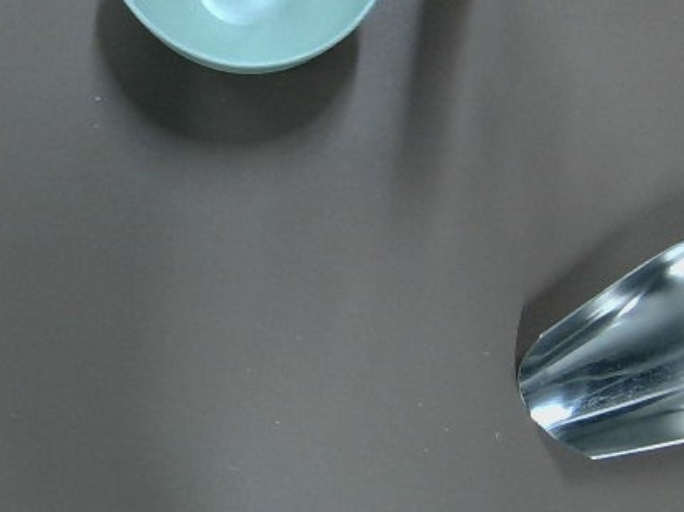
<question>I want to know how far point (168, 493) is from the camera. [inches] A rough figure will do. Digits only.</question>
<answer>15</answer>
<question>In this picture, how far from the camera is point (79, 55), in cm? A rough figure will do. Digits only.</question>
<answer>38</answer>
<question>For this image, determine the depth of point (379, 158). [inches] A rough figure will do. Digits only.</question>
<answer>16</answer>
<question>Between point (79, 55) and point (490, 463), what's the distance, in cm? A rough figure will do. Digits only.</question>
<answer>30</answer>
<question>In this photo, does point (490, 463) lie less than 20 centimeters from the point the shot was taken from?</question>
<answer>No</answer>
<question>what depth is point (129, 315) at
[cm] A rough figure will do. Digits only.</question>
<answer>38</answer>
